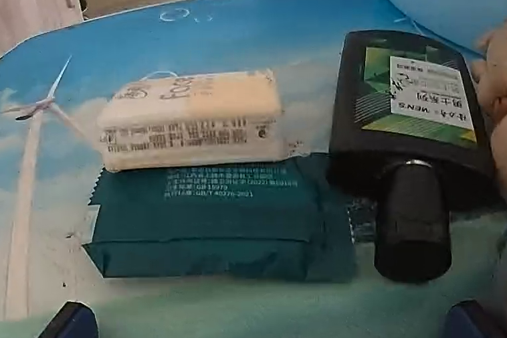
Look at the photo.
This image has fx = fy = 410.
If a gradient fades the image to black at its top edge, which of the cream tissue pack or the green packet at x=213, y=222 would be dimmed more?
The cream tissue pack

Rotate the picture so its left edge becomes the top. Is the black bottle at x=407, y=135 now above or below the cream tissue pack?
Below

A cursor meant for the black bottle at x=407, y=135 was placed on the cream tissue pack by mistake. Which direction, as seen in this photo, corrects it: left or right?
Right

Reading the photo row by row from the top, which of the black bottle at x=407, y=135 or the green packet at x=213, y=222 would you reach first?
The black bottle

